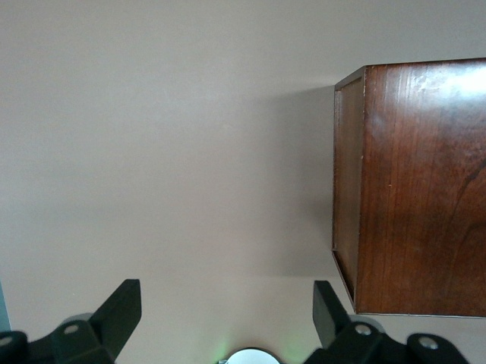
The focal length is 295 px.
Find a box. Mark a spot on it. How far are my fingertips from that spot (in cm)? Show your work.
Where the fingertips would meet: pixel (226, 296), depth: about 16.4 cm
Box: pixel (418, 190), depth: about 37.9 cm
Ahead = object depth - fingertip depth = 37.9 - 16.4 = 21.5 cm
Right of the fingertips: about 23.5 cm
Down from the fingertips: about -5.5 cm
Distance = sqrt(ahead^2 + right^2 + down^2) = sqrt(21.5^2 + 23.5^2 + (-5.5)^2) = 32.3 cm
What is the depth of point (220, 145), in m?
0.61
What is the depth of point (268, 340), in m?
0.70
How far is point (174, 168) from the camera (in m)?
0.63
